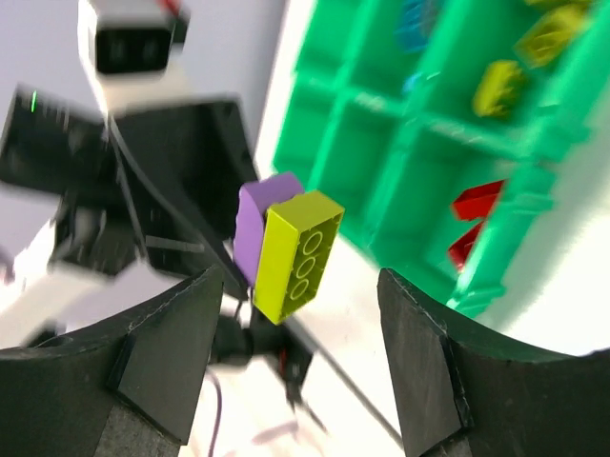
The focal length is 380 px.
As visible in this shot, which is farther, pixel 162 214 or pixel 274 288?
pixel 162 214

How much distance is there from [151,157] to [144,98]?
45mm

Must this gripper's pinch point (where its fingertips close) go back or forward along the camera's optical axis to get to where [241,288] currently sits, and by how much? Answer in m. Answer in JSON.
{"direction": "forward", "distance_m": 0.045}

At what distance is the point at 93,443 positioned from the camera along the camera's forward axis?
0.068m

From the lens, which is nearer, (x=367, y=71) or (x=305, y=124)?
(x=367, y=71)

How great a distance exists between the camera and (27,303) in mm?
344

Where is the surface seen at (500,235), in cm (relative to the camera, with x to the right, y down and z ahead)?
(14.9, 0.7, 29.3)

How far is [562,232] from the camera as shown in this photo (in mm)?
313

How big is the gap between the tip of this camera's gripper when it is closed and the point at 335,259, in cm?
41.6

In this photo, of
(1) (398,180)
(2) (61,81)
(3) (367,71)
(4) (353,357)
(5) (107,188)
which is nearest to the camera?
(5) (107,188)

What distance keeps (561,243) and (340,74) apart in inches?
11.26

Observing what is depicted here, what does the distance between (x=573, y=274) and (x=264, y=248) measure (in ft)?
0.895

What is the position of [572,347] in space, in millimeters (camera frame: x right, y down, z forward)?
(214, 99, 304)

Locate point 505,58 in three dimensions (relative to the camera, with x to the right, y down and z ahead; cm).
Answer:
(18.2, -15.8, 34.8)

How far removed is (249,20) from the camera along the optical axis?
734mm

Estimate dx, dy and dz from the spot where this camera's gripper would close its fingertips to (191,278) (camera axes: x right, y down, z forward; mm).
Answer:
(-36, -1, -24)

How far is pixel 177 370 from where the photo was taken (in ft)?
0.334

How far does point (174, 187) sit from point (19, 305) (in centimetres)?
25.4

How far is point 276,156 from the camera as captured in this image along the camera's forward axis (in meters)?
0.563

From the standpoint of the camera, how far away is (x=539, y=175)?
0.962 feet

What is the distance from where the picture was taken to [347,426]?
1.692 ft

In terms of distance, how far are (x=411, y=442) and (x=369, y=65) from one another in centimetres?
41.0

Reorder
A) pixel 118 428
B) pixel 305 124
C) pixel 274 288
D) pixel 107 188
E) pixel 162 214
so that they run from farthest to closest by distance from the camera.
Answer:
pixel 305 124, pixel 107 188, pixel 162 214, pixel 274 288, pixel 118 428

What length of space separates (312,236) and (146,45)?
0.148m

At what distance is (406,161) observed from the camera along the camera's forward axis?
0.357 meters

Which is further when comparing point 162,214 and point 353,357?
point 353,357

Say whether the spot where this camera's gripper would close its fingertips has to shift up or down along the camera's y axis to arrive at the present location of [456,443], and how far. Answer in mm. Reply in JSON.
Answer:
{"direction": "down", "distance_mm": 24}
